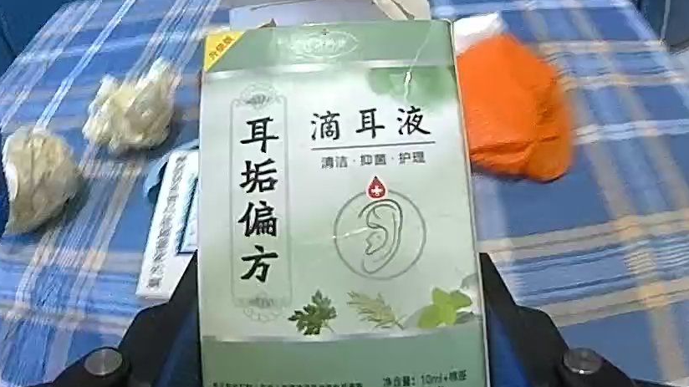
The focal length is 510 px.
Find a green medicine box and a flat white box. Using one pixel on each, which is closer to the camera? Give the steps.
Green medicine box: at (336, 221), depth ≈ 9.5 cm
Flat white box: at (170, 236), depth ≈ 22.4 cm
Compare the depths: 9.5 < 22.4
Closer to the camera: green medicine box
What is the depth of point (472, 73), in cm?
27.2
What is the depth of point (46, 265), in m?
0.24
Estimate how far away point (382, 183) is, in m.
0.10
